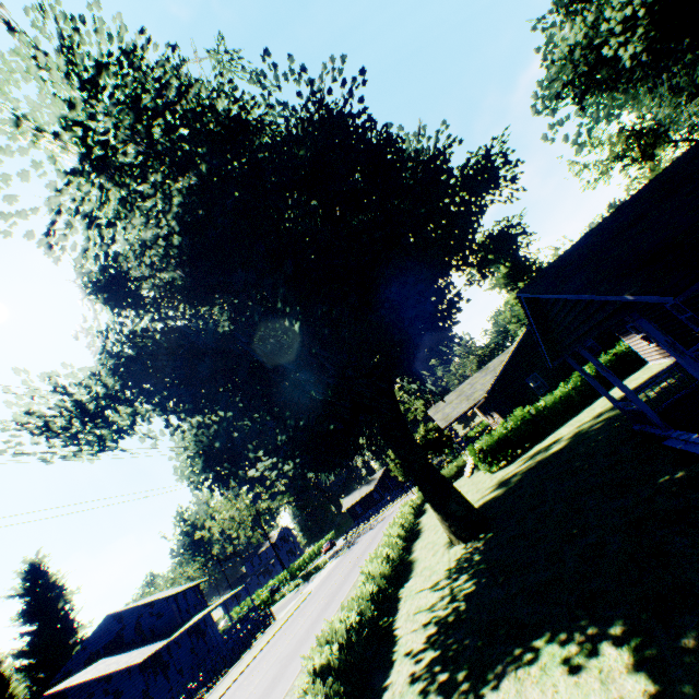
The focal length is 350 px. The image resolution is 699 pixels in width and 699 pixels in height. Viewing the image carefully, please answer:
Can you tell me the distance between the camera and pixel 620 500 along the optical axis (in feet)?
30.1

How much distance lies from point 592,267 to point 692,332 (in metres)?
12.6

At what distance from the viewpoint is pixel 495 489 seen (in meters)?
19.8

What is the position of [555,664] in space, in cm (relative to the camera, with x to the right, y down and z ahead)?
(344, 527, 585)

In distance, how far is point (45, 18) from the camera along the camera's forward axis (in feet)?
35.3

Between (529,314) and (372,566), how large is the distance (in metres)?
13.7

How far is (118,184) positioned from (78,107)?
1.85 metres

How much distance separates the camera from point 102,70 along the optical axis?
10.8 m

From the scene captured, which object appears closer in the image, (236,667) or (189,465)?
(189,465)

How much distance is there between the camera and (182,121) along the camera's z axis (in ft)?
28.6

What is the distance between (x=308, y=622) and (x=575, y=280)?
1000 inches

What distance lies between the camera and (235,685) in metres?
20.8

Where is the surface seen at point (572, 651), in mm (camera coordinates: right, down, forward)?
(3732, 5046, 5840)

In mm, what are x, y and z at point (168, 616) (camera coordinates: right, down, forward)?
(-19007, 28079, 36750)

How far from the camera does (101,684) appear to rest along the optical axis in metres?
26.8

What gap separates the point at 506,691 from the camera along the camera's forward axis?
19.8ft

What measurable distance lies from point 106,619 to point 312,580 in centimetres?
2175

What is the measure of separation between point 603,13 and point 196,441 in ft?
87.8

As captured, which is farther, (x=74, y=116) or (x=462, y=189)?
(x=462, y=189)

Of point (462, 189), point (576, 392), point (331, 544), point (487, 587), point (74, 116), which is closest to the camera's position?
point (74, 116)

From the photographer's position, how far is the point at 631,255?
6.27 m

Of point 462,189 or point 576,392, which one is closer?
point 462,189

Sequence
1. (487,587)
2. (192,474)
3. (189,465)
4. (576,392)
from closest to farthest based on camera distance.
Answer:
1. (487,587)
2. (192,474)
3. (189,465)
4. (576,392)
